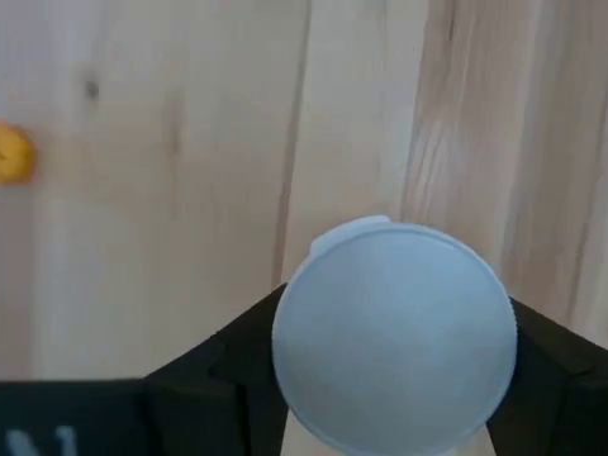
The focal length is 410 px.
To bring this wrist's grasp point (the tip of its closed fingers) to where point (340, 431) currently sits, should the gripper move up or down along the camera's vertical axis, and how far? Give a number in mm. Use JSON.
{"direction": "down", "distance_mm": 18}

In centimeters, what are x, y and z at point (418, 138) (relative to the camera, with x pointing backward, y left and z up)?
(-15.8, -4.5, 3.5)

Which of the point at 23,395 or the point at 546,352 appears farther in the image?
the point at 546,352

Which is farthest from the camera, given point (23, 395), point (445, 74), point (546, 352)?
point (445, 74)

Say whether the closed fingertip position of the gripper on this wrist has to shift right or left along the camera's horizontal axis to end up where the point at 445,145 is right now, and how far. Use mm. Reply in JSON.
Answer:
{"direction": "right", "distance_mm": 36}

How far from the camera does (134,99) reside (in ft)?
0.526

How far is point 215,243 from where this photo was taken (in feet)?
0.539

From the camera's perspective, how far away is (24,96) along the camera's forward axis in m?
0.161

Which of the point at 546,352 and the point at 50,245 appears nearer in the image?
the point at 546,352

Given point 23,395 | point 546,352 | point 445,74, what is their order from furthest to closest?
1. point 445,74
2. point 546,352
3. point 23,395

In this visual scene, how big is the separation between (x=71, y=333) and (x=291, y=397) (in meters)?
0.131

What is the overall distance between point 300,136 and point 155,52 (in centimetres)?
6.3

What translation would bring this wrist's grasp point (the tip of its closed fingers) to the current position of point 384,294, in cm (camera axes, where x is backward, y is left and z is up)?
(3.6, 0.5, 0.7)

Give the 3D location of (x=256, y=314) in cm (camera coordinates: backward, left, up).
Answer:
(-8.5, 1.0, -1.8)

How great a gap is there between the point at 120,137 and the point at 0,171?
4.0cm

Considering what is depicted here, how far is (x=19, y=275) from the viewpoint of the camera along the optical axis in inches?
6.60

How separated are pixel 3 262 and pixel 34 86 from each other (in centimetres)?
6.9

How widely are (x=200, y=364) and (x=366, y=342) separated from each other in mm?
28

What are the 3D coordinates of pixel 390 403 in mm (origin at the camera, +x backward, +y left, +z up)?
(-73, -16, -32)

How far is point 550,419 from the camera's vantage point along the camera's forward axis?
0.062 m

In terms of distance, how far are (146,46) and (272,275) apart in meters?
0.099

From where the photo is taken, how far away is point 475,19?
15.3cm

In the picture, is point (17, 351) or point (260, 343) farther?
point (17, 351)

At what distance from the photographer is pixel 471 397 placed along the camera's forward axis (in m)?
0.072

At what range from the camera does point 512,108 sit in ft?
0.512

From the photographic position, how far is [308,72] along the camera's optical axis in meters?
0.157

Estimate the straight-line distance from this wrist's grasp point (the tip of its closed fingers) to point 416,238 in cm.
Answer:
3.9
